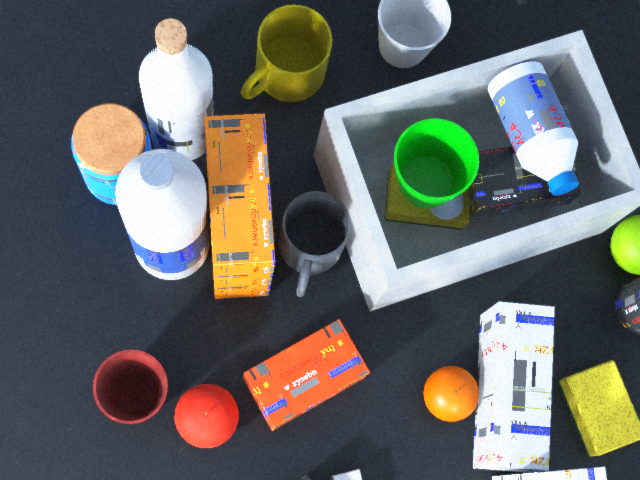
Q1. From where the camera stands, is the mug at pixel (x=313, y=234) or the spot at (x=152, y=242) closer?
a) the spot at (x=152, y=242)
b) the mug at pixel (x=313, y=234)
A1. a

Q2. Estimate, in the real 3D scene, the distance from the mug at pixel (x=313, y=234) to the cup at pixel (x=411, y=29).
a) 1.7 feet
b) 0.9 feet
A2. b

Q3. How far from the camera would you say the sponge at pixel (x=601, y=408) is?
a) 2.0 feet
b) 4.4 feet
A3. b

Q4. I need the actual distance from the sponge at pixel (x=601, y=408) to the box at pixel (x=514, y=388), not the on-screen one.
A4. 0.4 feet

Q5. From where this photo was taken, how far away is the cup at pixel (x=411, y=29)?
a) 2.8 feet
b) 4.7 feet
A5. b

Q6. Compute the norm of the vector from the spot at (x=358, y=249) to the spot at (x=428, y=48).
a) 1.5 feet
b) 0.5 feet
c) 2.7 feet
d) 0.8 feet
A6. d

Q7. I'd like the distance from the camera to the spot at (x=358, y=249).
a) 4.3 feet
b) 45.3 feet
c) 9.4 feet
d) 20.7 feet
A7. a

